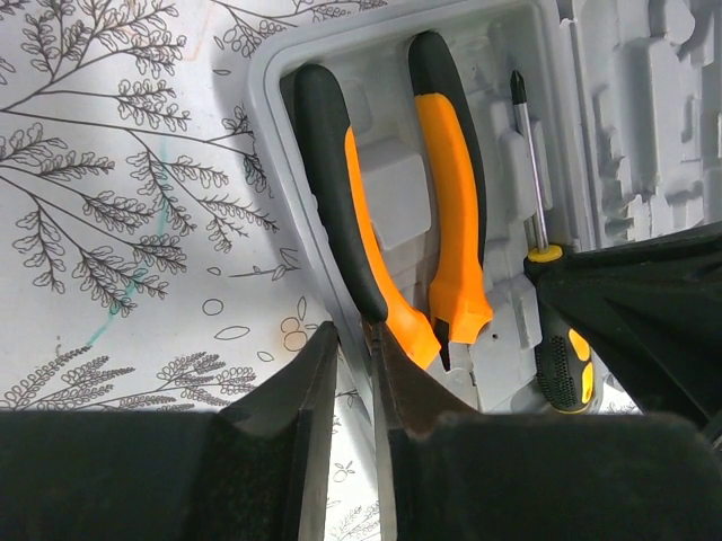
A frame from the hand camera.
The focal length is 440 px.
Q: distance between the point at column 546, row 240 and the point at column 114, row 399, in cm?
17.1 centimetres
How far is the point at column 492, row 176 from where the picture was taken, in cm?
17.4 centimetres
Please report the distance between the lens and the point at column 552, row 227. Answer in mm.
192 millimetres
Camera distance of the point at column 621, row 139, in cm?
21.0 centimetres
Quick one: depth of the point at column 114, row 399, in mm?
132 millimetres
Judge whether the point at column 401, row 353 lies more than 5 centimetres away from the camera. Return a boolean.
true
